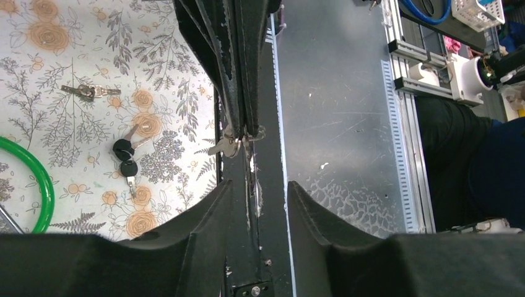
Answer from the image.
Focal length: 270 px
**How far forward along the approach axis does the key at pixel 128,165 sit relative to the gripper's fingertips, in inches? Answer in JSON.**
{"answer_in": 5.7}

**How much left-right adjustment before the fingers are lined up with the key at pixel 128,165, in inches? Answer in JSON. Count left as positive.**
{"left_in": 7.5}

